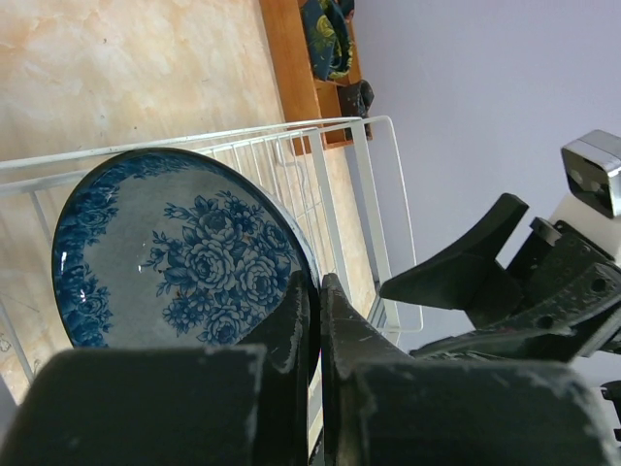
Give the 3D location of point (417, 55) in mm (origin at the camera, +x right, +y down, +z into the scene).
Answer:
(181, -314, 666)

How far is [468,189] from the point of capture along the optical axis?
0.718 m

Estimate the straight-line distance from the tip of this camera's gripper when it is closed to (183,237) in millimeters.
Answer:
62

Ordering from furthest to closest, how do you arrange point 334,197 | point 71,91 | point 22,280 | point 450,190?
point 450,190
point 334,197
point 71,91
point 22,280

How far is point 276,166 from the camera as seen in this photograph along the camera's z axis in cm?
45.6

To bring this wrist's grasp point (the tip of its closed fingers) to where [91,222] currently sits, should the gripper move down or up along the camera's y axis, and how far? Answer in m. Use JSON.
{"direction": "up", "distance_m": 0.024}

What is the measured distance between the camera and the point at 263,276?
156 mm

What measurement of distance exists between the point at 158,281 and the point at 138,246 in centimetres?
1.8

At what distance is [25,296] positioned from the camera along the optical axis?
0.637 feet

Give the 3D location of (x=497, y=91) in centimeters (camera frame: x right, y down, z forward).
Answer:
(31.2, -24.3, 64.5)

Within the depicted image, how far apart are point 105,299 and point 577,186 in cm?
27.9

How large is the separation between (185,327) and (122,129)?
16.3 cm

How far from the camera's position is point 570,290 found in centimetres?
20.6

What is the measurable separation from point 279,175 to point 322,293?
358 mm

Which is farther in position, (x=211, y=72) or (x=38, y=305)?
(x=211, y=72)

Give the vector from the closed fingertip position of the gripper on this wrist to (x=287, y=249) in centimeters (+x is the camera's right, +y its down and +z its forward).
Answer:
(-1.2, -1.3, -0.1)

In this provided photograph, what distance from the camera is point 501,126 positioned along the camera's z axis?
2.170 feet

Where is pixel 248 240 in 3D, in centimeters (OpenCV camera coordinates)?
(-2.7, 0.3, 15.6)

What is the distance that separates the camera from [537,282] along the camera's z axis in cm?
25.1

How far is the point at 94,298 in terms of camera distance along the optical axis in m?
0.163

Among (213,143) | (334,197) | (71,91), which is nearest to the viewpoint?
(71,91)

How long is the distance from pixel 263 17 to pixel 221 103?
0.172 metres

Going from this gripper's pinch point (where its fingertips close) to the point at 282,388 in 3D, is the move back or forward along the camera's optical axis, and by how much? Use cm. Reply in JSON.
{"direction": "back", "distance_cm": 10.4}

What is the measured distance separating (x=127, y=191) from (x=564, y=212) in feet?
0.887

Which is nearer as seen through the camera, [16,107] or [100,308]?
[100,308]

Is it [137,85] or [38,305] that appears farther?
[137,85]

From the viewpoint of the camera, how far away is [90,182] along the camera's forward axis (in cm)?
14.4
